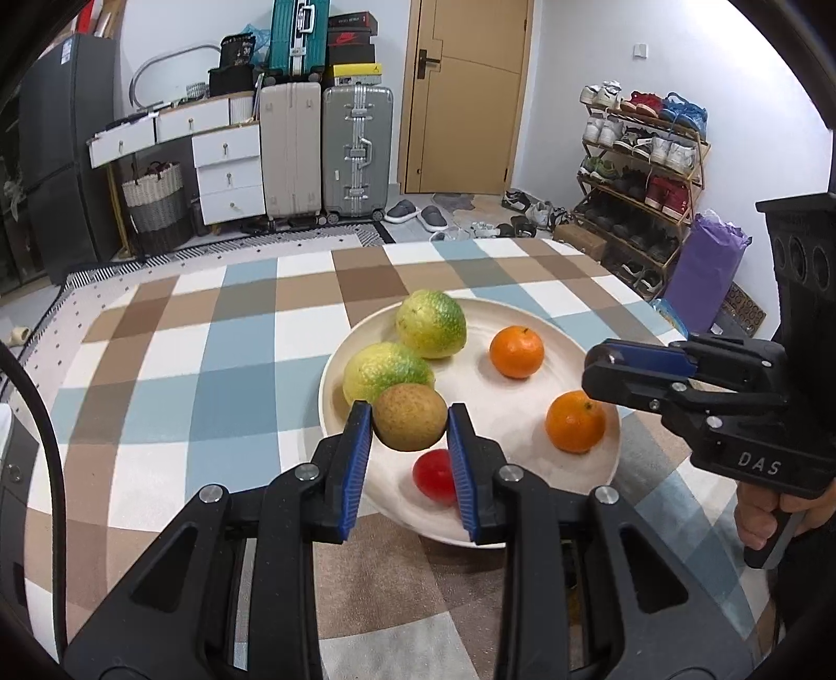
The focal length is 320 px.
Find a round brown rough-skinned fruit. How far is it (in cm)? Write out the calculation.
Position in the image: (410, 417)
Edges: (409, 383), (409, 451)
Size in pixels = 451 - 383 = 68 px
True size ≈ 2.8 cm
Depth = focal length · true size / size in pixels = 320 · 2.8 / 68 = 13.2 cm
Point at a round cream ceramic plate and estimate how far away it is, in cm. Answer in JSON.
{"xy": [501, 418], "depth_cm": 23.1}
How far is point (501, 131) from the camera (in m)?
2.281
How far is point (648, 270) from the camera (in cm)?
137.6
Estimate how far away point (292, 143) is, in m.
1.488
